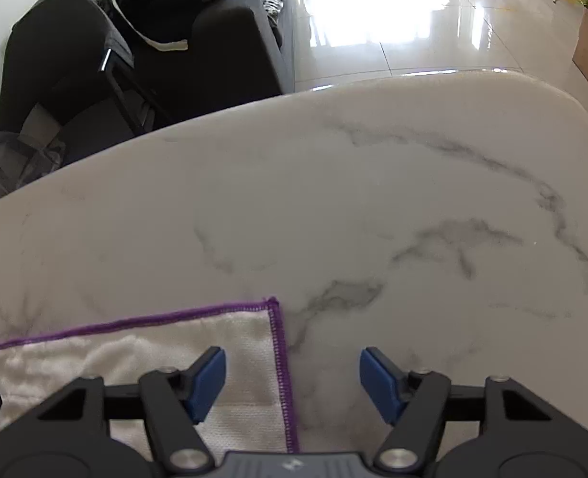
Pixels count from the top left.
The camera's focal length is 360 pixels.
Q: how far between point [115, 175] and point [507, 165]
(in millimetres) No need to be exact.
A: Around 295 mm.
Q: From the camera, how far is point [507, 165] in millimetres? No need to be exact.
A: Approximately 191 mm.
Q: Point [104, 318] is less than 440 mm from camera, true?
A: Yes.
Q: Compute the depth of point [115, 175] in camera coordinates. (in millimetres) No need to be exact.
A: Maybe 272 mm.
